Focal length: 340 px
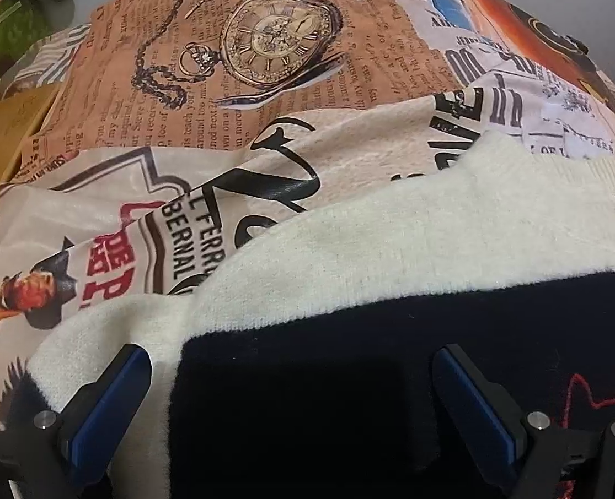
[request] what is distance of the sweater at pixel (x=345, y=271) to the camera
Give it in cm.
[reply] 13.1cm
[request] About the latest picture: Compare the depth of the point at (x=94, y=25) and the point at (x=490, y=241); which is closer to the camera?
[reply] The point at (x=490, y=241)
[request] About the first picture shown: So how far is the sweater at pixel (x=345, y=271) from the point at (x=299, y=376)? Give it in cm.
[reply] 4.4cm
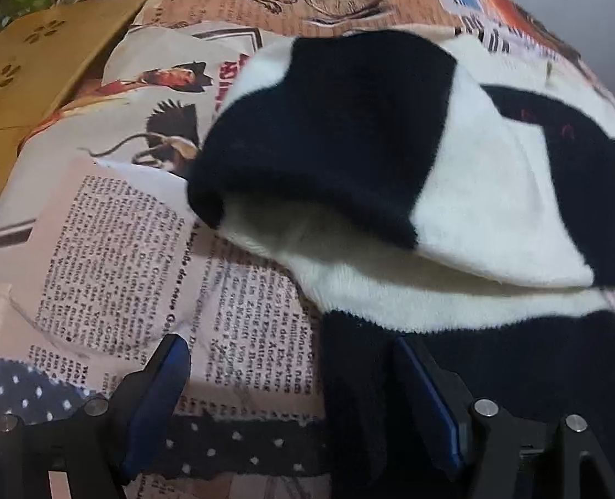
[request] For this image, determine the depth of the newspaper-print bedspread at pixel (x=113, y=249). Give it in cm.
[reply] 13.2cm
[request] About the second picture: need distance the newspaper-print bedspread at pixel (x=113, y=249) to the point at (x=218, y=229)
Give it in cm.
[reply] 5.1cm
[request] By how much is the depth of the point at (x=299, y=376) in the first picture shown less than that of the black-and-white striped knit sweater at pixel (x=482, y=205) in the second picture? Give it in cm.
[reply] 2.9cm
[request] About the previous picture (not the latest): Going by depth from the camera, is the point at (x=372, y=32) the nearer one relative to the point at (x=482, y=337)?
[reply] No
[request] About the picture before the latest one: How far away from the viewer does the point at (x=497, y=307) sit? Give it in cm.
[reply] 11.4cm
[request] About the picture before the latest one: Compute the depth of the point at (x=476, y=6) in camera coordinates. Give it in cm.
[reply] 34.0cm
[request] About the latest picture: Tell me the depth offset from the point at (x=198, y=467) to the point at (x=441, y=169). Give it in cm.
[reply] 4.0cm
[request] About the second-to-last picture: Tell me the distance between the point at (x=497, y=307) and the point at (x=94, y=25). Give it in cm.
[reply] 52.1cm
